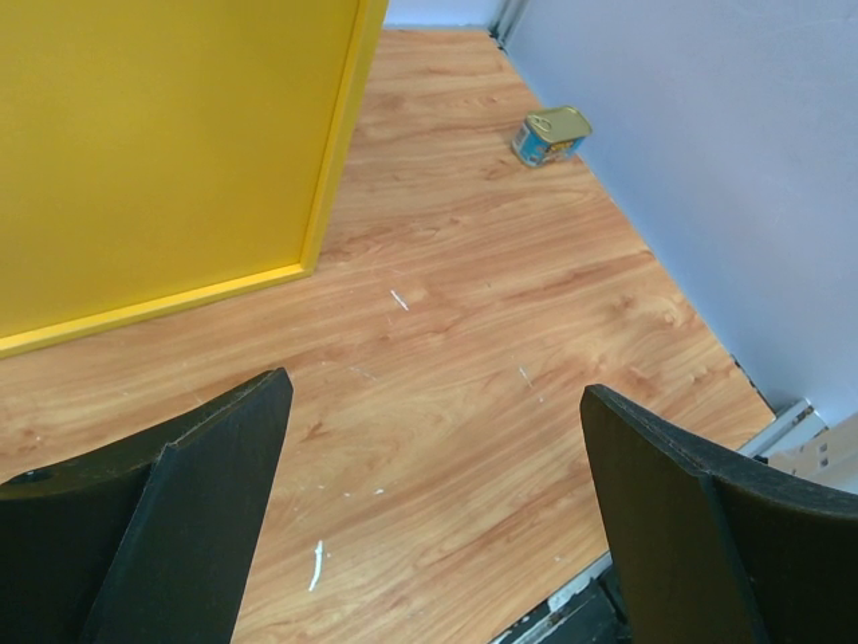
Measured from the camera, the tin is 66 centimeters away.
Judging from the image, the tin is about 11 centimeters long.
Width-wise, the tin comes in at 7 centimeters.
